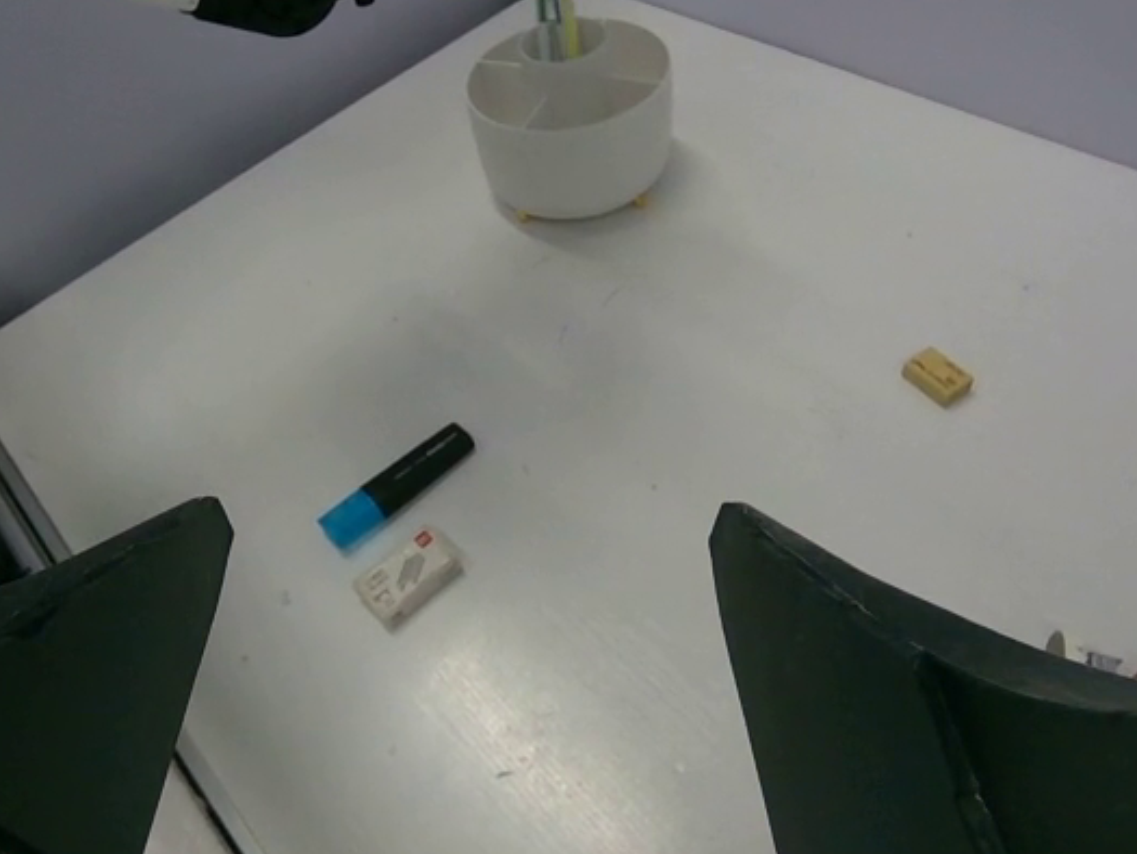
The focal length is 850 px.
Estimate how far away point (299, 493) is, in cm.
53.8
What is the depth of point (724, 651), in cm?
43.0
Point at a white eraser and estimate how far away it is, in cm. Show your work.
Location: (395, 590)
Opposite edges: (369, 608), (452, 543)
Span in the image = √((452 − 369)² + (608 − 543)²) = 105 px
Real span ≈ 5.8 cm
Depth = focal length × real span ÷ span in the image = 850 × 5.8 ÷ 105 = 47.0 cm
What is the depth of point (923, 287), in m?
0.553
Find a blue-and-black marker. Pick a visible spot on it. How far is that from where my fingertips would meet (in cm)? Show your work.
Where the fingertips would meet: at (464, 521), depth ≈ 14.9 cm
Blue-and-black marker: at (419, 471), depth ≈ 51.8 cm
Ahead = object depth − fingertip depth = 51.8 − 14.9 = 36.9 cm
Right of the fingertips ≈ -4.2 cm
Down from the fingertips ≈ 1.7 cm
Distance = √(ahead² + right² + down²) = √(36.9² + (-4.2)² + 1.7²) = 37.2 cm
